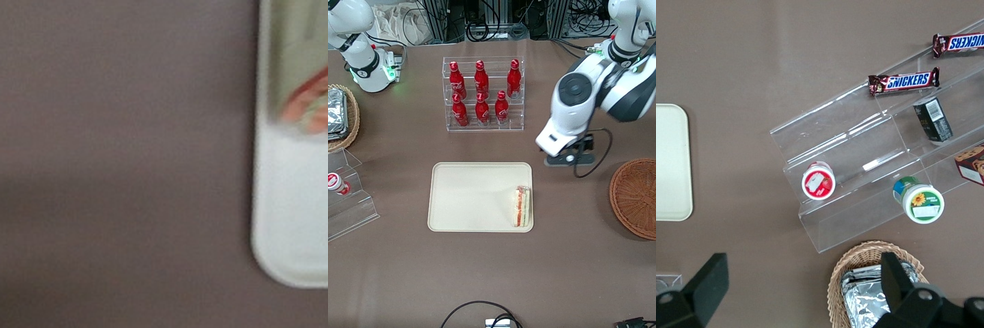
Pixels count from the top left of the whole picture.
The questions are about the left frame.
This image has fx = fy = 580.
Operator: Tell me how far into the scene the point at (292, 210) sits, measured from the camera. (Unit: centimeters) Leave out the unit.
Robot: 37.3
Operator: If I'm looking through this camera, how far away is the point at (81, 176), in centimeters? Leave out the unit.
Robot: 36.9
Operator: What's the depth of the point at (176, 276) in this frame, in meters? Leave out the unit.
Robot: 0.381
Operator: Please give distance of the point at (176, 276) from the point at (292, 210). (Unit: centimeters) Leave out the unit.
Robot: 8.3
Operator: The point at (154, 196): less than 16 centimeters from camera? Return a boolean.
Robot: False
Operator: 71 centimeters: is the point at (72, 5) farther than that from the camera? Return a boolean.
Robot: False
